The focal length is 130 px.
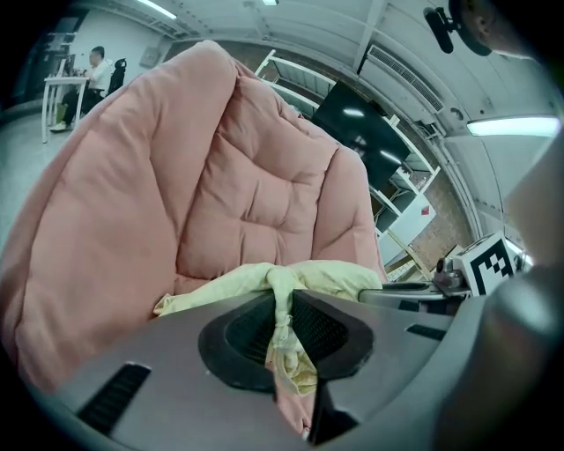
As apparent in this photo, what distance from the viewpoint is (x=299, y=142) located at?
30.3 centimetres

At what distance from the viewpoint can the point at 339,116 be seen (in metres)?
1.115

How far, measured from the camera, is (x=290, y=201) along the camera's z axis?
0.359 meters

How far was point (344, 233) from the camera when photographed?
0.384 meters

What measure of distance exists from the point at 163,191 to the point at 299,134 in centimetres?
31.3

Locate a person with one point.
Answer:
(92, 75)

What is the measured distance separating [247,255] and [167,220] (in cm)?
17.6

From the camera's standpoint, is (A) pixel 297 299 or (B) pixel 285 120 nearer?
(A) pixel 297 299

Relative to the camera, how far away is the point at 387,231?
171.4 cm

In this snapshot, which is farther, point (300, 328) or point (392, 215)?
point (392, 215)

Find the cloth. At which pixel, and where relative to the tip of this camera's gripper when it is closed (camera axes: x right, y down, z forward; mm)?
[284, 304], offset (-8, 8, -18)

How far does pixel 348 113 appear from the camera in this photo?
3.539 feet

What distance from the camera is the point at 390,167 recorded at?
1.298m

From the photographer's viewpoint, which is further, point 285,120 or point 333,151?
point 333,151

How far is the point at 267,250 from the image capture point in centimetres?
32.6

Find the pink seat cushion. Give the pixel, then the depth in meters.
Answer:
(256,203), 0.304 meters

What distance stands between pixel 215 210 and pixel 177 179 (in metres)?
0.091

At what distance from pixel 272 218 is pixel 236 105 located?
27.4 centimetres

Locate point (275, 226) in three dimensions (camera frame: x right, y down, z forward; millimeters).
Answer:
(-22, 6, 355)

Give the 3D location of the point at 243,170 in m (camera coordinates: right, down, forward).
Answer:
(-0.086, -0.117, 0.269)
